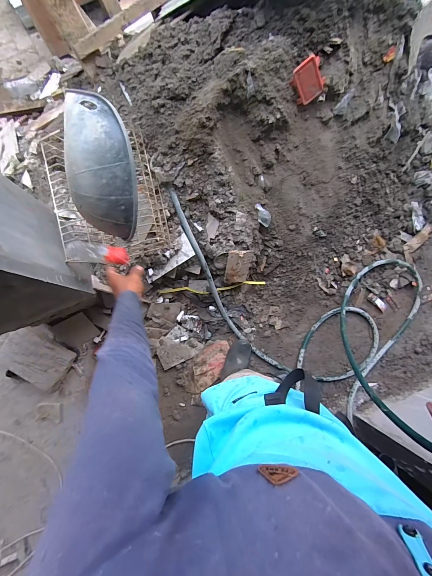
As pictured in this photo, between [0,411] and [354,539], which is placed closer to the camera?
[354,539]

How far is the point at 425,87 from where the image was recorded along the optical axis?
3.903 feet

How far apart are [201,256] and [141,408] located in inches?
33.96

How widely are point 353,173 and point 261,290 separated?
2.183 feet

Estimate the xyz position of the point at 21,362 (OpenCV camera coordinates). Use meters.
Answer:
(-0.922, 0.352, 1.320)

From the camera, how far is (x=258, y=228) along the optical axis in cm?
116.4

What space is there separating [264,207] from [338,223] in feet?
1.385

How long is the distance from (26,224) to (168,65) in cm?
72.0

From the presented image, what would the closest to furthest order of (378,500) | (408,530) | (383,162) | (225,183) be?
(408,530), (378,500), (225,183), (383,162)

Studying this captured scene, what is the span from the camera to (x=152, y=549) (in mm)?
164

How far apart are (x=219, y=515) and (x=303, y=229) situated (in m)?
1.216

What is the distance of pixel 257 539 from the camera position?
19.2cm

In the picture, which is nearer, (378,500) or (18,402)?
(378,500)

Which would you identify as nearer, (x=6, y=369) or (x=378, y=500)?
(x=378, y=500)

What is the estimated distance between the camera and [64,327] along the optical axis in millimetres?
1395

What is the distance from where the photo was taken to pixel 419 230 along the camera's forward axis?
1.443 metres

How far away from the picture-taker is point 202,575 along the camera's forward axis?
0.542ft

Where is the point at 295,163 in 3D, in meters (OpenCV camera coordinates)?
(0.319, -0.501, 1.121)

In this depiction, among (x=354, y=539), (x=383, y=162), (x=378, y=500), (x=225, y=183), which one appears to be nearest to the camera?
(x=354, y=539)

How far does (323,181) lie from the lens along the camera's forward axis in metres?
1.215

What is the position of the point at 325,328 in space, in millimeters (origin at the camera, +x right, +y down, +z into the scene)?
(561, 208, 1431)

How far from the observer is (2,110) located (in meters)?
1.816

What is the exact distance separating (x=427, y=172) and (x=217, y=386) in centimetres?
157.6
